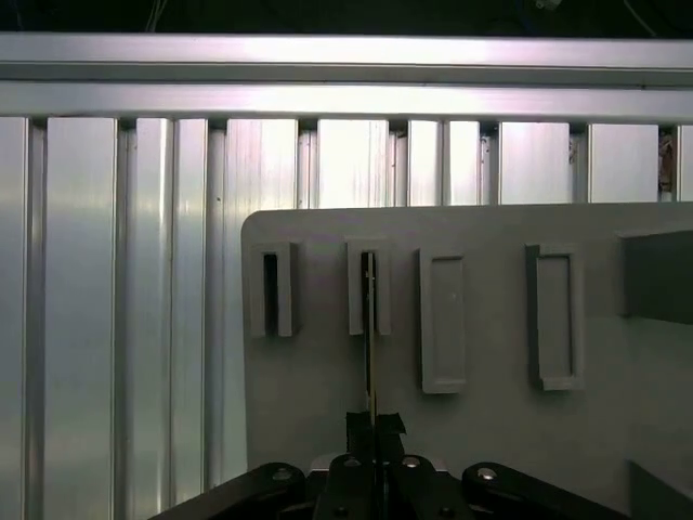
camera range to the spot at pixel (495, 133): 18.9 centimeters
camera depth of the spot at pixel (525, 261): 17.8 centimeters
the ribbed aluminium table seen at (108, 324) distance from lens: 18.9 centimeters
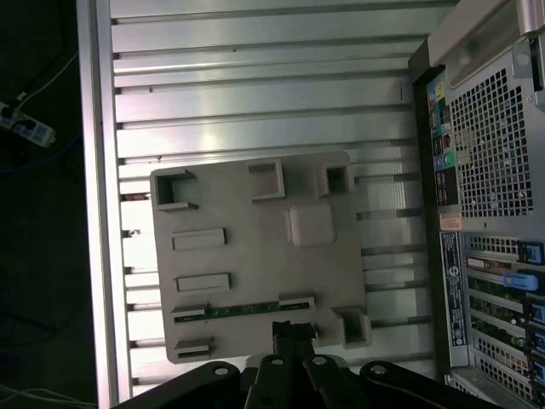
camera range to the spot at pixel (159, 131): 37.0 centimeters
camera depth of the spot at pixel (276, 371): 10.5 centimeters
the grey fixture plate seen at (255, 256) distance from lens: 35.9 centimeters
